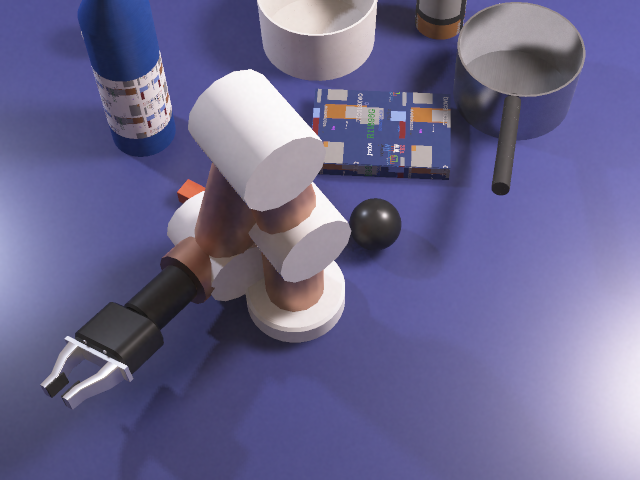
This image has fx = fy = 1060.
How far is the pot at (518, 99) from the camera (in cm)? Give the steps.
Physical span ≈ 16.0 cm
Endpoints: (454, 78), (565, 115)
Apparent span = sqrt((565 - 454)^2 + (115 - 78)^2) = 117 px
Depth = focal length * physical span / apparent span = 1060 * 16.0 / 117 = 145.0 cm
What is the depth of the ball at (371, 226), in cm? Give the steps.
Physical span ≈ 6.4 cm
Endpoints: (356, 242), (392, 206)
Apparent span = sqrt((392 - 356)^2 + (242 - 206)^2) = 51 px
Depth = focal length * physical span / apparent span = 1060 * 6.4 / 51 = 133.0 cm
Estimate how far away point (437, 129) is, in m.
1.439
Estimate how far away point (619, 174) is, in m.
1.424
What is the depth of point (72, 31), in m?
1.582
